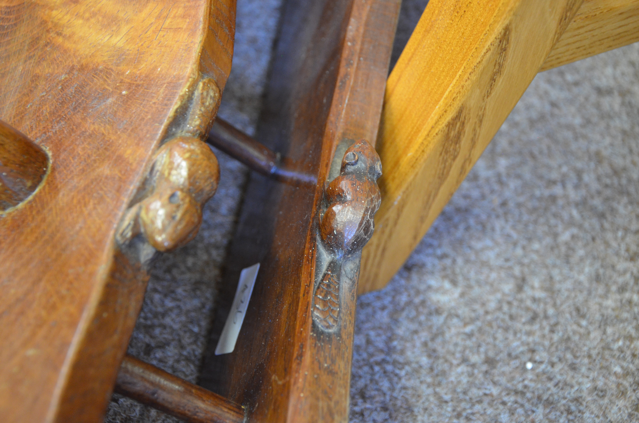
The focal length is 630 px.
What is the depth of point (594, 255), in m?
0.427
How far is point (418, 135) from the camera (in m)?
0.302
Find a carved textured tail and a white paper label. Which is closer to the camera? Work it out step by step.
Carved textured tail: at (328, 298), depth: about 25.2 cm
White paper label: at (237, 310), depth: about 32.6 cm
Depths: 25.2 < 32.6
Closer to the camera: carved textured tail
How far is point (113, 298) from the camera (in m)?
0.214
